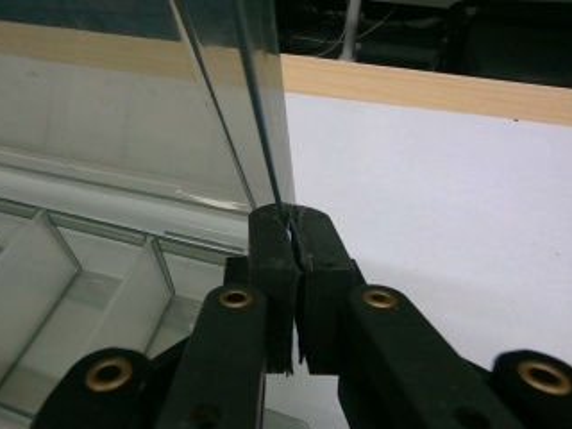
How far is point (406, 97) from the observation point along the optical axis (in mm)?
315

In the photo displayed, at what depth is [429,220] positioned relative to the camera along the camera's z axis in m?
0.200

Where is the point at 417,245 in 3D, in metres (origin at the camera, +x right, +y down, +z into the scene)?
(0.062, 0.015, 0.190)

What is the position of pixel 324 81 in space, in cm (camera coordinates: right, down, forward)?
(3.1, -11.2, 32.9)

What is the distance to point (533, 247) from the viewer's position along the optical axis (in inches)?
7.50

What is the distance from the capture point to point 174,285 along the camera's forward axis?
0.158m

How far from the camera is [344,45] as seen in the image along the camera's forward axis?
148.5 cm

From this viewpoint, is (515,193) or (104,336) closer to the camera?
(104,336)

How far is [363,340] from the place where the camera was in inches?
2.52

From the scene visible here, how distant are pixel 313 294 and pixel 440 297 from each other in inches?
4.52

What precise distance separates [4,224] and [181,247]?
9.3 centimetres

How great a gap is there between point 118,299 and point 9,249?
0.163ft

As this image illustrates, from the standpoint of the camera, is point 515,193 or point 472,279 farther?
point 515,193

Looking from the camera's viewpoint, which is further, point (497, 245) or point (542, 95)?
point (542, 95)

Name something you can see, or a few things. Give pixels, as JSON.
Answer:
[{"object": "raised lid", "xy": [70, 115]}]

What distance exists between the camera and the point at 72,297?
0.165 meters

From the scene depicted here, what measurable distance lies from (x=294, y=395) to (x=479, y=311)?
8.5 cm

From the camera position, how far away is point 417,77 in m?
0.335
